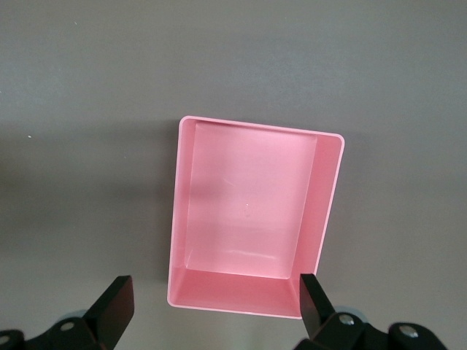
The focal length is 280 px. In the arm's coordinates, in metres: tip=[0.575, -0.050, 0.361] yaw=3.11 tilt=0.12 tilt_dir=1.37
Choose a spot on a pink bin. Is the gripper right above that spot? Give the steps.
Pink bin: pixel (325, 211)
Spot straight below the gripper: (231, 162)
Gap right in the picture ≈ 0.148 m
Gap up in the picture ≈ -0.062 m
Picture right, in the arm's axes = (cos(yaw), sin(yaw)) = (cos(3.11), sin(3.11)) = (-1.000, 0.032)
Picture up, in the arm's axes = (-sin(yaw), cos(yaw)) = (-0.032, -1.000)
Move = gap right × picture right + gap up × picture up = 0.148 × (-1.000, 0.032) + (-0.062) × (-0.032, -1.000) = (-0.146, 0.067) m
Target = tip + move = (0.575, -0.050) + (-0.146, 0.067) = (0.429, 0.017) m
Distance to move = √((-0.146)² + 0.067²) = 0.161 m
Lined up (within 0.02 m)? 0.161 ≥ 0.02, so no
